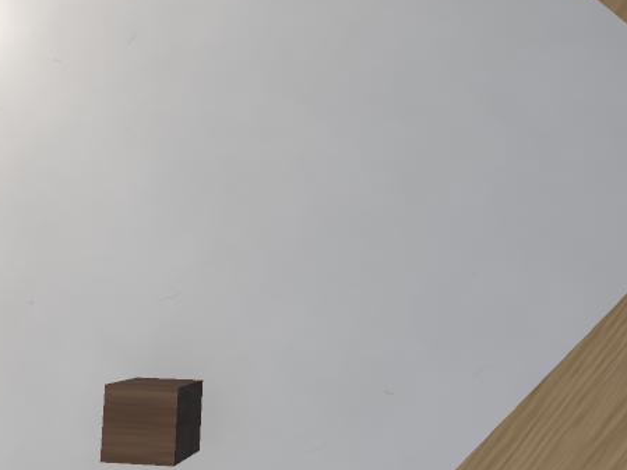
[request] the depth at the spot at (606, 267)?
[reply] 29.7 cm
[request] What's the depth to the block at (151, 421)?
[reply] 28.6 cm
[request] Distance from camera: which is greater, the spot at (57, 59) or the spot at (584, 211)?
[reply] The spot at (57, 59)
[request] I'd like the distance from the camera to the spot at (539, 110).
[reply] 31.1 cm
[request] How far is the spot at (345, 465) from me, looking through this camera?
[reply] 30.4 cm
